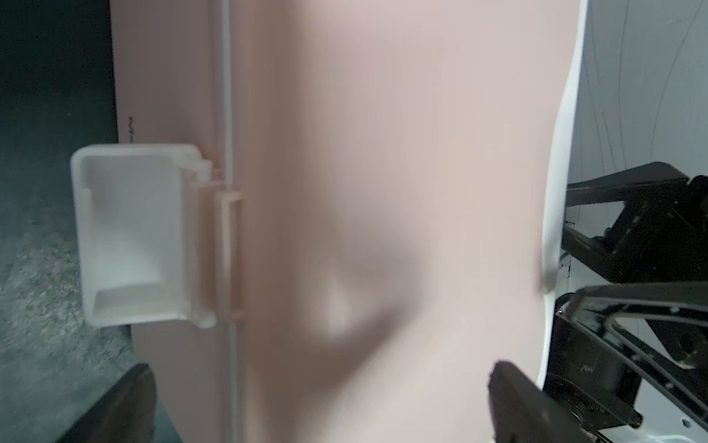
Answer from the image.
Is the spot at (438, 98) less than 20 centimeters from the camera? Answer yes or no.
Yes
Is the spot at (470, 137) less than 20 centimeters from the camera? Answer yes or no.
Yes
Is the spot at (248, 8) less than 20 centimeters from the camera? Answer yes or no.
Yes
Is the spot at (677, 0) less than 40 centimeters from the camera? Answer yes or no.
No
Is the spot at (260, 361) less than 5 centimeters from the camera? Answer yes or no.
No
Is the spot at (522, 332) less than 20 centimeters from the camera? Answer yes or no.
Yes
